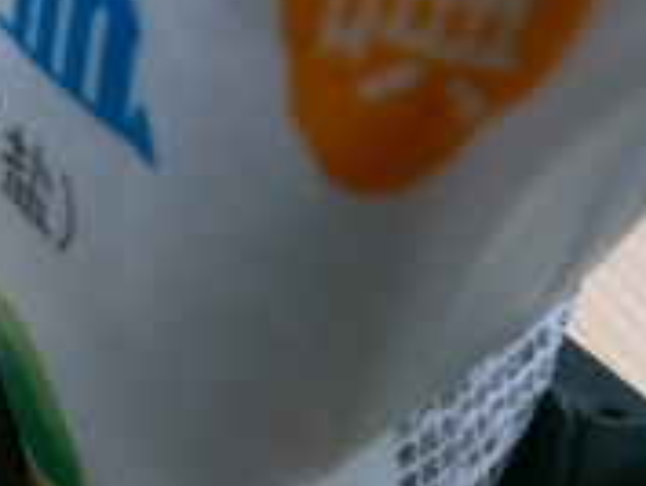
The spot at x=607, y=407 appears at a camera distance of 8.0 cm.
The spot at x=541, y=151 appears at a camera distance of 4.7 cm.
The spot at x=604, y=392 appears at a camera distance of 8.2 cm.
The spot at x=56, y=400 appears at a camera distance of 6.1 cm.
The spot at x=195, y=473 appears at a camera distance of 5.9 cm.
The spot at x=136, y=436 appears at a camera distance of 5.8 cm.
